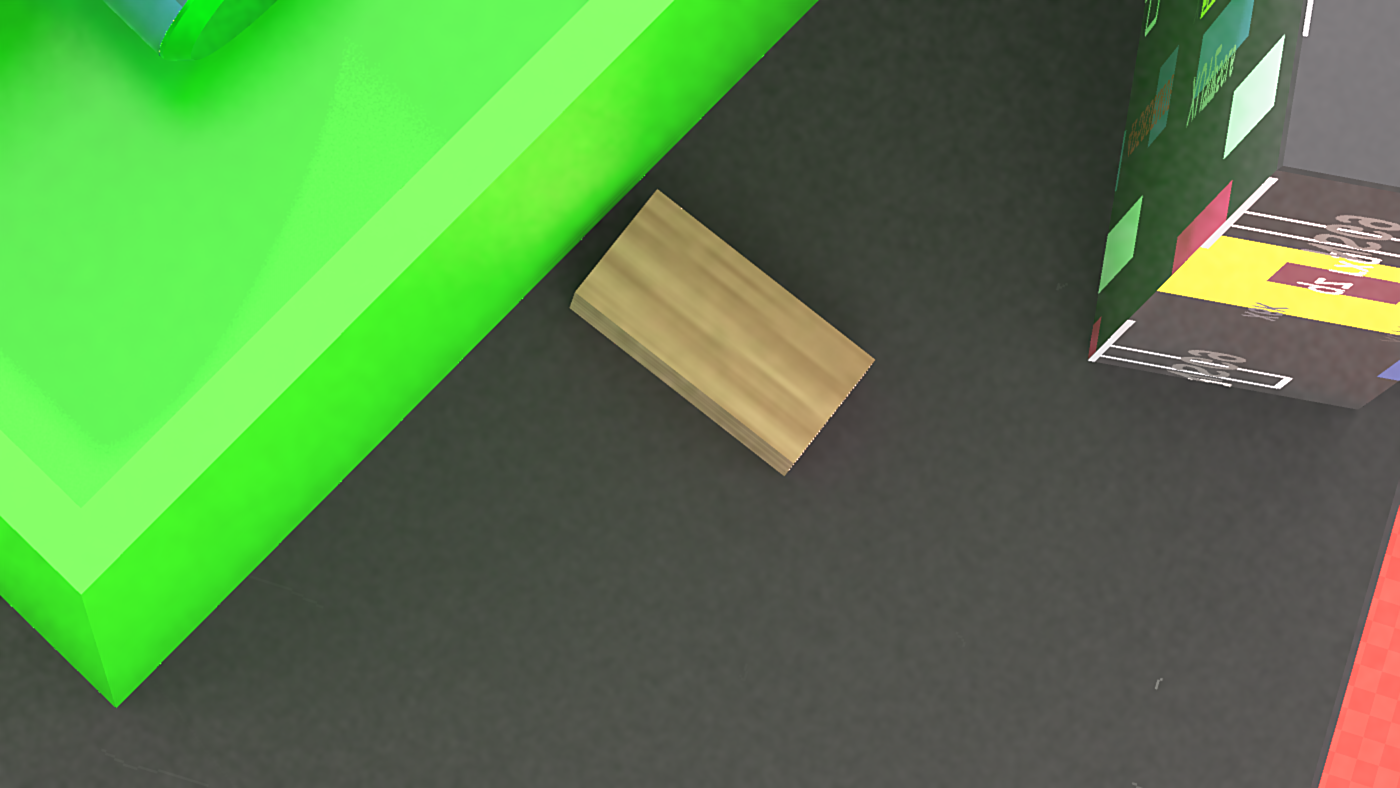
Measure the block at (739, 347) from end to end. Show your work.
Physical size ≈ 5.7 cm
Edge pixels: (611, 247), (829, 417)
Size in pixels = √((829 − 611)² + (417 − 247)²) = 276 px
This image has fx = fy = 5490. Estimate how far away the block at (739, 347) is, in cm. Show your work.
Distance = focal length × physical size / size in pixels = 5490 × 5.7 / 276 = 113.4 cm
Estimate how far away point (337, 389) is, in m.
0.994
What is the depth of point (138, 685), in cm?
113.6
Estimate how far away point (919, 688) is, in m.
1.149
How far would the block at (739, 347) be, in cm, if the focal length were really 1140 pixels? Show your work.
Distance = focal length × physical size / size in pixels = 1140 × 5.7 / 276 = 23.5 cm
